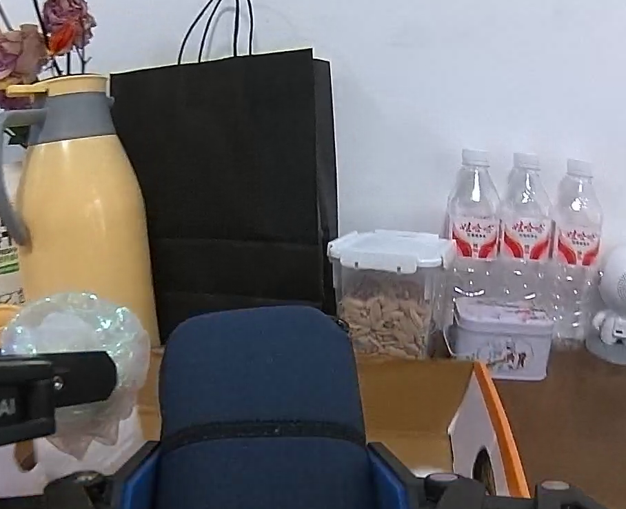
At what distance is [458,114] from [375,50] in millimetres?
123

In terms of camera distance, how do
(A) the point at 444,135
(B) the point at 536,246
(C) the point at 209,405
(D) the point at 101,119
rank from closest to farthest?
1. (C) the point at 209,405
2. (D) the point at 101,119
3. (B) the point at 536,246
4. (A) the point at 444,135

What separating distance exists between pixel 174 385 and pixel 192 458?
0.091 feet

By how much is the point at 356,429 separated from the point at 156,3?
2.169 ft

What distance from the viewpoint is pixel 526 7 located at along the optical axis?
53.2 centimetres

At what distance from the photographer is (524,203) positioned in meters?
0.559

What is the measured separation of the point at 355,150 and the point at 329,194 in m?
0.095

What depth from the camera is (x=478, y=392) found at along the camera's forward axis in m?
0.350

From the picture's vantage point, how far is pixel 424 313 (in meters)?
0.502

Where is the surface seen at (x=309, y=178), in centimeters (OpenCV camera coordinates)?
(-0.2, -7.7, 51.3)

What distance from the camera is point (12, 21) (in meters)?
0.659

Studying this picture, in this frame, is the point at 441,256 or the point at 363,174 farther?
the point at 363,174

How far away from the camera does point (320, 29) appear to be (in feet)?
1.935

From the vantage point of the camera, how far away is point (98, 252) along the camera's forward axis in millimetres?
449

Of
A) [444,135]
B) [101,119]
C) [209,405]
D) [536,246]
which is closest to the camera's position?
[209,405]

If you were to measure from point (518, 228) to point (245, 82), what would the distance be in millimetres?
335

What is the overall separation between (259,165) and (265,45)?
189mm

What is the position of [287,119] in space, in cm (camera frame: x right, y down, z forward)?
(-2.4, -13.7, 50.8)

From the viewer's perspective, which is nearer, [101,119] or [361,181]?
[101,119]

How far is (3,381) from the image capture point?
103 mm

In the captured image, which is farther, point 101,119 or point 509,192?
point 509,192

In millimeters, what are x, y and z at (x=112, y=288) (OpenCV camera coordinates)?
(-190, 29, 461)

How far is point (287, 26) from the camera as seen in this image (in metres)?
0.596
